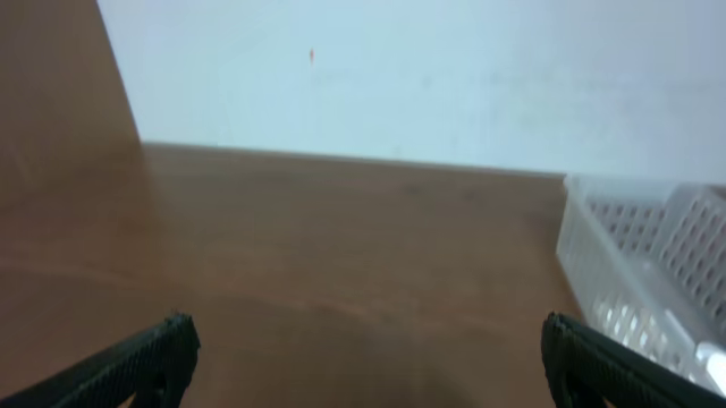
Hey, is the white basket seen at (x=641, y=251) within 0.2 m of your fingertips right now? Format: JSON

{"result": false}

